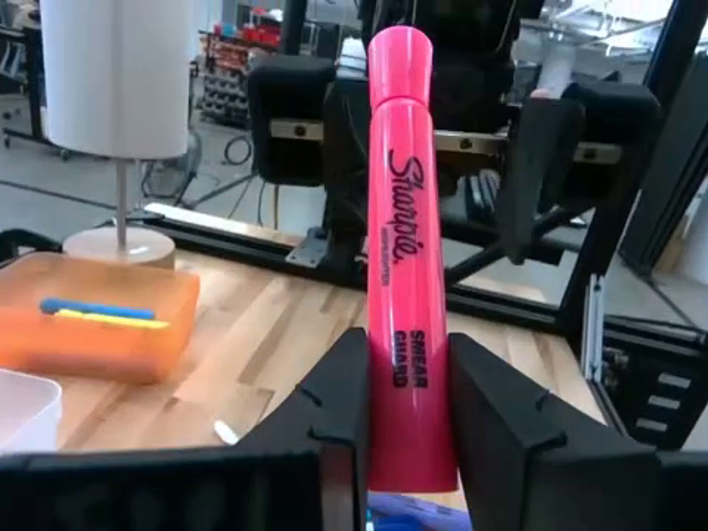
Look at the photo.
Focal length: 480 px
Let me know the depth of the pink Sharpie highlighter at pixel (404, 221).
About 10.4 cm.

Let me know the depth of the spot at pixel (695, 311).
About 308.6 cm.

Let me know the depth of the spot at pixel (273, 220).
About 134.9 cm.

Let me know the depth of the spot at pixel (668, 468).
About 3.8 cm.

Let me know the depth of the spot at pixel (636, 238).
About 356.6 cm.

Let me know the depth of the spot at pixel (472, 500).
About 8.8 cm.

